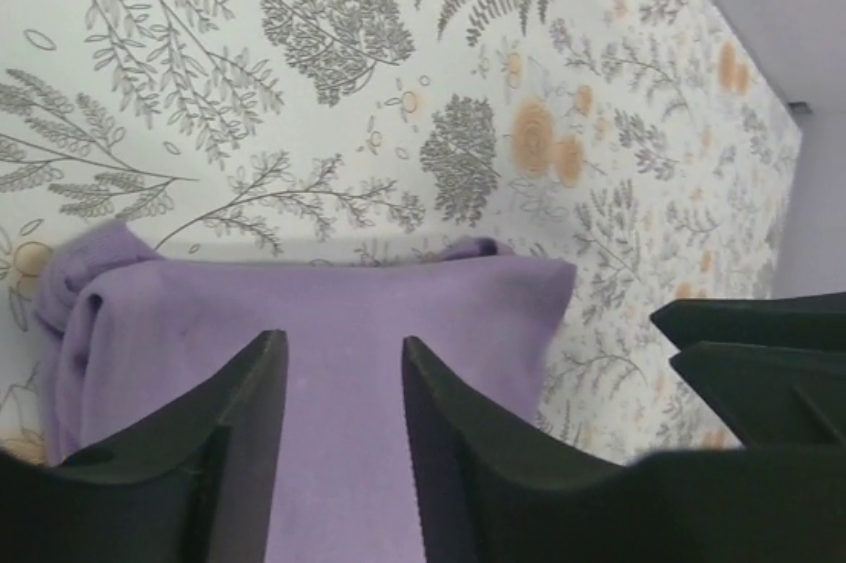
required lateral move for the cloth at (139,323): left
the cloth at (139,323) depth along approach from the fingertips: 17 mm
